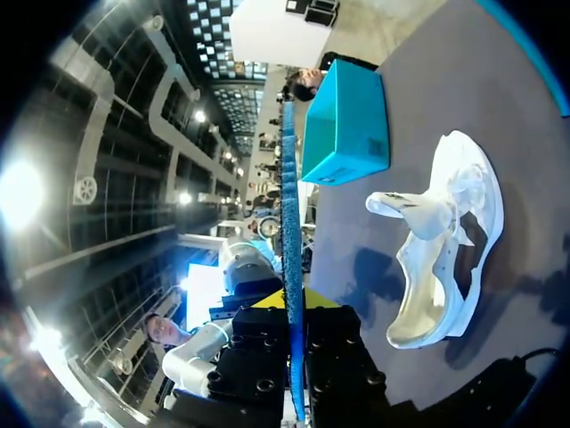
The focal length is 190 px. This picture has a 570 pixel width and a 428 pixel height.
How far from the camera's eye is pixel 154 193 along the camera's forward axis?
14.581 feet

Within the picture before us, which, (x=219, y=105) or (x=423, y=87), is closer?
(x=423, y=87)

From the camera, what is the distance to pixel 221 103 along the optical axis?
240.51 inches

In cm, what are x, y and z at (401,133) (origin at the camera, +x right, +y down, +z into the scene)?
(23.0, -19.0, 33.9)

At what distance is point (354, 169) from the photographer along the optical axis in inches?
17.91

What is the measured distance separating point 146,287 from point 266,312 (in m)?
6.52

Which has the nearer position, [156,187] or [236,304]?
[236,304]

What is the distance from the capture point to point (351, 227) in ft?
1.88

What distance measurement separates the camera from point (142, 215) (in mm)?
4041

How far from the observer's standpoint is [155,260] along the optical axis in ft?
15.31

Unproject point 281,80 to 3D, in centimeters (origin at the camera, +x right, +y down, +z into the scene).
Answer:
(-55.2, -486.7, 528.0)

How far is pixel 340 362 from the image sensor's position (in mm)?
54

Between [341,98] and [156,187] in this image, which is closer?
[341,98]

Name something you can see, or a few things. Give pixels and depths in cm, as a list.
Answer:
- tongue (403, 205): 13.1 cm

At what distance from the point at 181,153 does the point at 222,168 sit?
195.8 centimetres

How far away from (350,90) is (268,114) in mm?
6829

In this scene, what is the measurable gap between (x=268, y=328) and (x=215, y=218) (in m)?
7.47

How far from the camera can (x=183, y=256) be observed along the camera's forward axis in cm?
588.7
